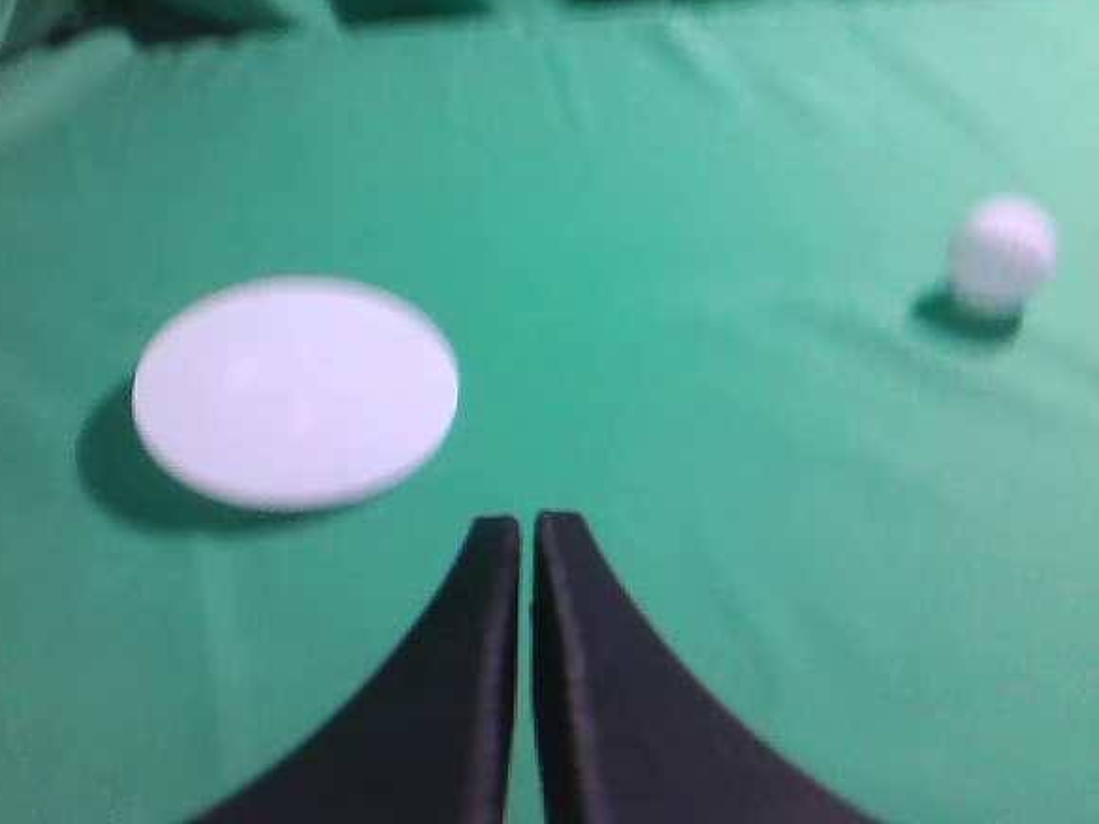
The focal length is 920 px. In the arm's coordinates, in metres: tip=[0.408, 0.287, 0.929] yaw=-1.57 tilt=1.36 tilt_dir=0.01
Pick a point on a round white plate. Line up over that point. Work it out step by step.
Round white plate: pixel (290, 392)
Spot straight below the gripper: below the picture
Offset right in the picture ≈ -0.089 m
Offset up in the picture ≈ 0.197 m
Picture right, in the arm's axes = (cos(yaw), sin(yaw)) = (cos(-1.57), sin(-1.57)) = (0.001, -1.000)
Picture up, in the arm's axes = (-sin(yaw), cos(yaw)) = (1.000, 0.001)
Move = offset right × picture right + offset up × picture up = -0.089 × (0.001, -1.000) + 0.197 × (1.000, 0.001) = (0.197, 0.089) m
Target = tip + move = (0.408, 0.287) + (0.197, 0.089) = (0.605, 0.376) m
Distance to move = √(0.197² + 0.089²) = 0.216 m
Lined up before moving (within 0.02 m)? 0.216 ≥ 0.02, so no
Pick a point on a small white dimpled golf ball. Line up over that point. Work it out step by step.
Small white dimpled golf ball: pixel (1005, 249)
Spot straight below the gripper: below the picture
Offset right in the picture ≈ 0.192 m
Offset up in the picture ≈ 0.254 m
Picture right, in the arm's axes = (cos(yaw), sin(yaw)) = (cos(-1.57), sin(-1.57)) = (0.001, -1.000)
Picture up, in the arm's axes = (-sin(yaw), cos(yaw)) = (1.000, 0.001)
Move = offset right × picture right + offset up × picture up = 0.192 × (0.001, -1.000) + 0.254 × (1.000, 0.001) = (0.254, -0.192) m
Target = tip + move = (0.408, 0.287) + (0.254, -0.192) = (0.662, 0.095) m
Distance to move = √(0.254² + (-0.192)²) = 0.318 m
Lined up before moving (within 0.02 m)? 0.318 ≥ 0.02, so no
